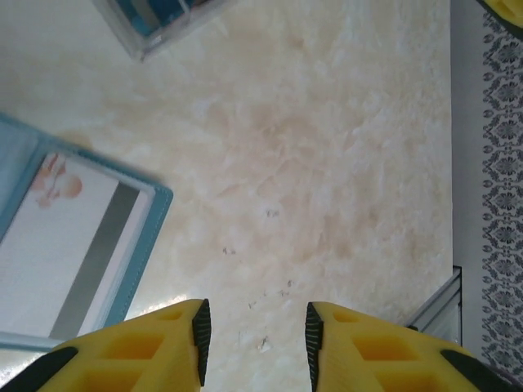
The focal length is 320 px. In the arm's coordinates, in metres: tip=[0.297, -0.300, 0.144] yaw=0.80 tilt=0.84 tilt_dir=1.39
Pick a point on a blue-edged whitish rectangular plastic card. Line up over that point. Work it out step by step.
Blue-edged whitish rectangular plastic card: pixel (74, 246)
Where the gripper would land: (114, 253)
Error right in the picture ≈ -0.020 m
Error up in the picture ≈ 0.007 m
Picture right, in the arm's axes = (cos(yaw), sin(yaw)) = (cos(0.80), sin(0.80)) = (0.697, 0.717)
Picture up, in the arm's axes = (-sin(yaw), cos(yaw)) = (-0.717, 0.697)
Move = error right × picture right + error up × picture up = -0.020 × (0.697, 0.717) + 0.007 × (-0.717, 0.697) = (-0.019, -0.009) m
Goal = tip + move = (0.297, -0.300) + (-0.019, -0.009) = (0.278, -0.309) m
Length of the move = √((-0.019)² + (-0.009)²) = 0.021 m
Lined up before the move (within 0.02 m)? 0.021 ≥ 0.02, so no
